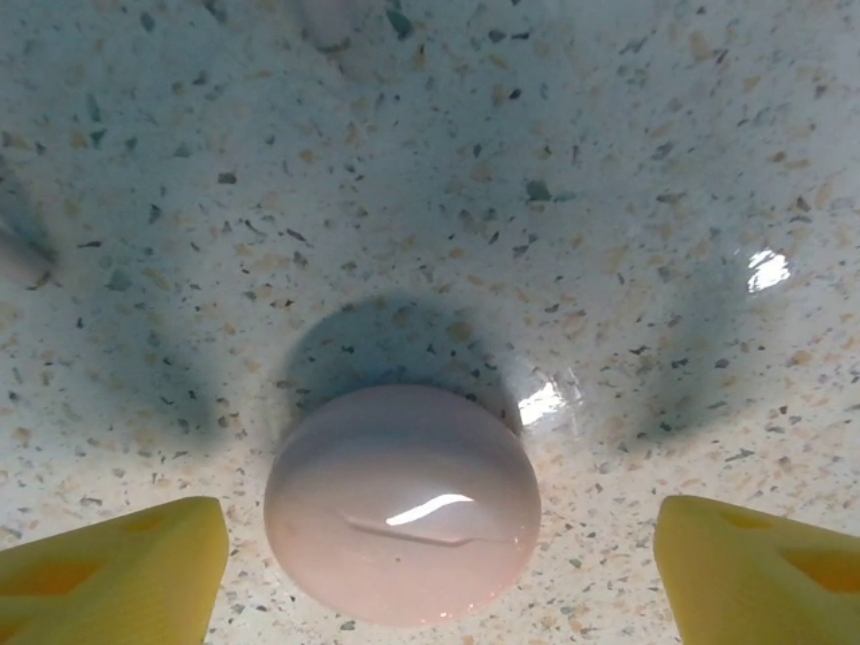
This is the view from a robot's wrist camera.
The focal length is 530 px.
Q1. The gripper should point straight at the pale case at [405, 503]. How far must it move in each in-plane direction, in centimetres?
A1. Left: 0.6cm / up: 1.0cm

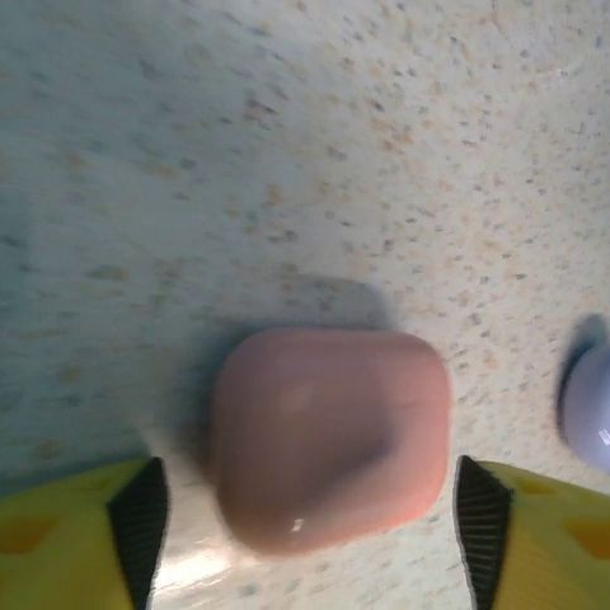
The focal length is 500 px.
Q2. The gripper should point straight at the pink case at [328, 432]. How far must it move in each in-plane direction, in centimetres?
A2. Right: 0.3cm / up: 0.8cm

